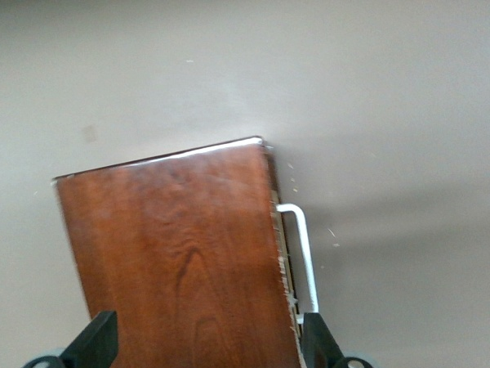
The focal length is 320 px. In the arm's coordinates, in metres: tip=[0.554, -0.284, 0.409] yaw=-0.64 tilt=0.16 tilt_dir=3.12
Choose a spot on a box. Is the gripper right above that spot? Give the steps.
Box: at (180, 271)
Where the gripper would land: (245, 222)
Gap right in the image ≈ -0.079 m
Gap up in the image ≈ -0.061 m
Image right, in the arm's axes = (cos(yaw), sin(yaw)) = (cos(-0.64), sin(-0.64)) = (0.802, -0.597)
Image up, in the arm's axes = (-sin(yaw), cos(yaw)) = (0.597, 0.802)
Move = gap right * image right + gap up * image up = -0.079 * (0.802, -0.597) + (-0.061) * (0.597, 0.802) = (-0.100, -0.002) m
Target = tip + move = (0.554, -0.284) + (-0.100, -0.002) = (0.454, -0.286) m
Distance to move = sqrt((-0.100)^2 + (-0.002)^2) = 0.100 m
Lined up (within 0.02 m)? 0.100 >= 0.02, so no
